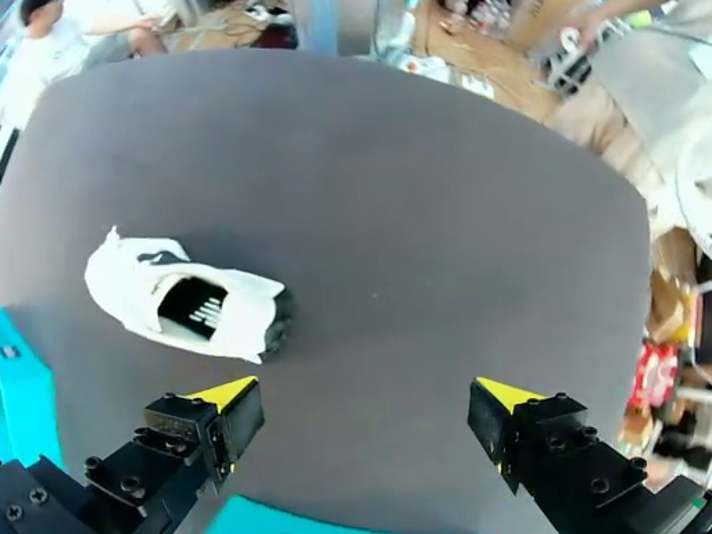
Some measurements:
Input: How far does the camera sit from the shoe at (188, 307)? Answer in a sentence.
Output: Along the camera's viewing axis, the shoe at (188, 307) is 27.6 centimetres out.
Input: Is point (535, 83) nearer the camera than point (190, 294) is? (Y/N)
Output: N
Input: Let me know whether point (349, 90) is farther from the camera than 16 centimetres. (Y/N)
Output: Y
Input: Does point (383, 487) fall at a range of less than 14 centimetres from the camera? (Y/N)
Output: N
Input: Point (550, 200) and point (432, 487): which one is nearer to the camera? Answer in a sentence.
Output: Of point (550, 200) and point (432, 487), the camera is closer to point (432, 487).
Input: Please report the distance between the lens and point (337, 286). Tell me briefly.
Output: The depth at point (337, 286) is 32.2 centimetres.
